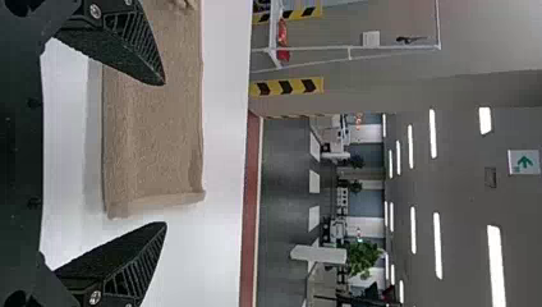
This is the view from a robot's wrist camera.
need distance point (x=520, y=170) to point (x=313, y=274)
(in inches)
190.0
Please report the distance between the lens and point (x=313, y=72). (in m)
2.196
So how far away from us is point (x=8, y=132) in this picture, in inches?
3.6
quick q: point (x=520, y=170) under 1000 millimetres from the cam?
No
